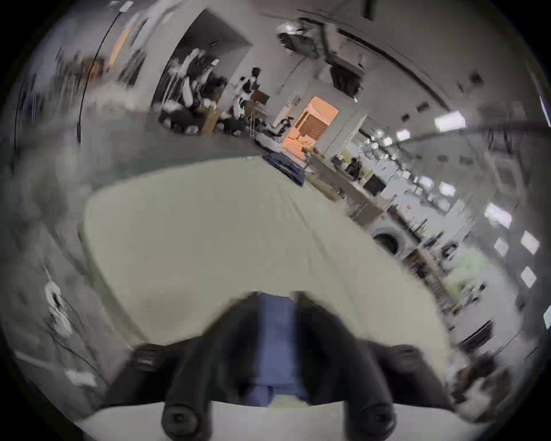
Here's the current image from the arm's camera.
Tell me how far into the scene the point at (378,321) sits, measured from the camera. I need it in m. Approx. 0.385 meters
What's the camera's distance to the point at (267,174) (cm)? Approx. 74.2 centimeters
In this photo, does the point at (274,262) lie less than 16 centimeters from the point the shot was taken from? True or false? False
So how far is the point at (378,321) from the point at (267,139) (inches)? Approx. 146.8 inches
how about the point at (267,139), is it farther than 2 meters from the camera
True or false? True
